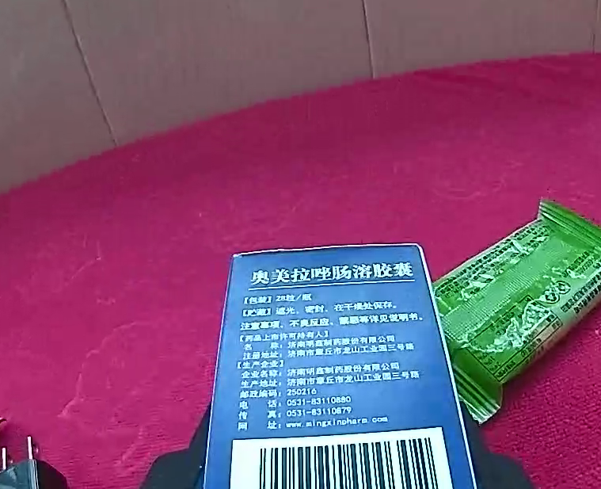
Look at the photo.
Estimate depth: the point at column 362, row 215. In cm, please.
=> 21.6 centimeters
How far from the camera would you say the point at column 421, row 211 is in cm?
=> 21.1 centimeters
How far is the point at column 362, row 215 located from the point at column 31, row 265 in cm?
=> 18.2 centimeters
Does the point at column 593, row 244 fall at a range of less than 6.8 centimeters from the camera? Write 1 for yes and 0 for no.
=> 0
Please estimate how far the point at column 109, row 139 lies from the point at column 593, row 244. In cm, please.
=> 31.5 centimeters
